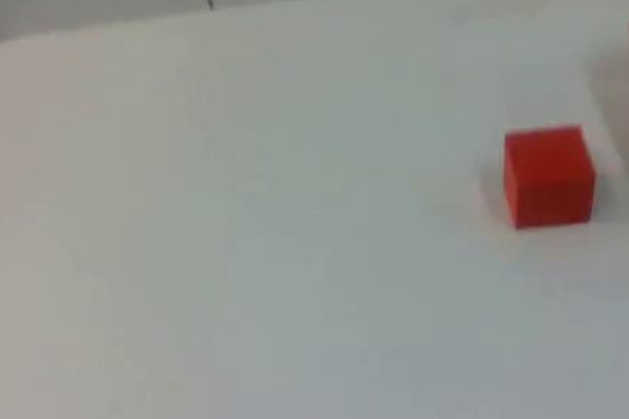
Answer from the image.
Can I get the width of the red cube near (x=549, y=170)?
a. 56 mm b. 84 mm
a
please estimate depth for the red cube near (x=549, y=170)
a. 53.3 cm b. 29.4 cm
a
